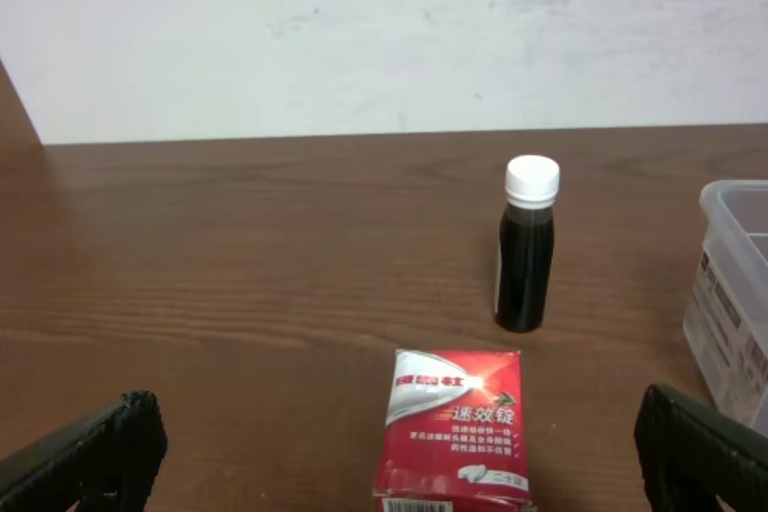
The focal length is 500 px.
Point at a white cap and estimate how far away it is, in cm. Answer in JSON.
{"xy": [532, 171], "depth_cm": 28.1}
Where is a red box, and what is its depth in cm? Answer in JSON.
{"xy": [453, 457], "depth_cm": 22.1}
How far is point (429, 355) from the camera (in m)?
0.274
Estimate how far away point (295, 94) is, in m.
0.597
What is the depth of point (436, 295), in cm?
36.7
